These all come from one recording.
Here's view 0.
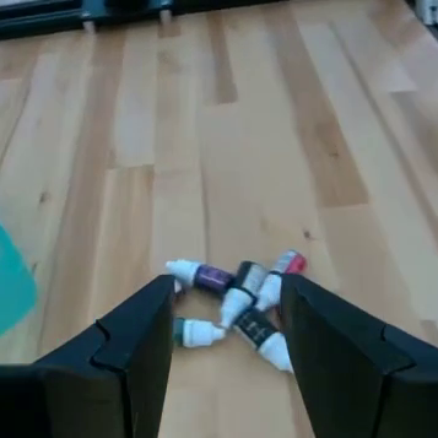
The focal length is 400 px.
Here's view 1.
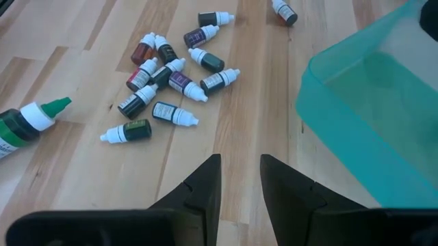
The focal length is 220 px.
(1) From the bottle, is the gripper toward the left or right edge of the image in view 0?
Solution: Left
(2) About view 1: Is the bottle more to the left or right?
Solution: Left
